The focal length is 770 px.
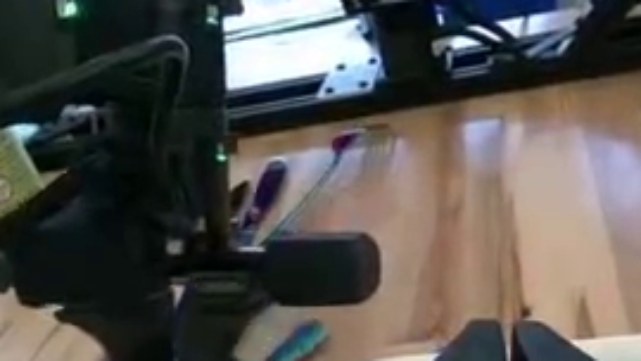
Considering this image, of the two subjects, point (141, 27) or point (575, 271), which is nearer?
point (141, 27)

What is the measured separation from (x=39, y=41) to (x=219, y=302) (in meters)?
0.13

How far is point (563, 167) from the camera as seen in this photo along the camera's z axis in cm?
52.7

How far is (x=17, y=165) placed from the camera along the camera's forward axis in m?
0.62

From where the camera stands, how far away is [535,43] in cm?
66.5

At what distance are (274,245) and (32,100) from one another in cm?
11.4

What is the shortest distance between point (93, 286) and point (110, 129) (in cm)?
6.6

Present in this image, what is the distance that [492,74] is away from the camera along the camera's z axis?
65.9 centimetres

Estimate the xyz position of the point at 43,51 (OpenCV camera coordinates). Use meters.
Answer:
(-0.092, -0.043, 0.280)

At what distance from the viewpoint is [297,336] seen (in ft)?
1.44

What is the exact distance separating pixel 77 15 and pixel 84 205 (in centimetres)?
7.0

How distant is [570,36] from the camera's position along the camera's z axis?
64.5 cm

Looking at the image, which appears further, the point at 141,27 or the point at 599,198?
the point at 599,198

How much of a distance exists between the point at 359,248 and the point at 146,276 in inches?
3.54

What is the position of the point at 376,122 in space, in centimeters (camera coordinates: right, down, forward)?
(5.2, -5.1, 68.8)

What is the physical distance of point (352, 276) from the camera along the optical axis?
0.33 m

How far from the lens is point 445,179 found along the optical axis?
1.833 feet

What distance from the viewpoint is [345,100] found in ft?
2.28

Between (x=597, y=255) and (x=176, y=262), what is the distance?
0.782 feet

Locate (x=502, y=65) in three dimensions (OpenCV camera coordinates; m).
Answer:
(0.158, -0.099, 0.657)
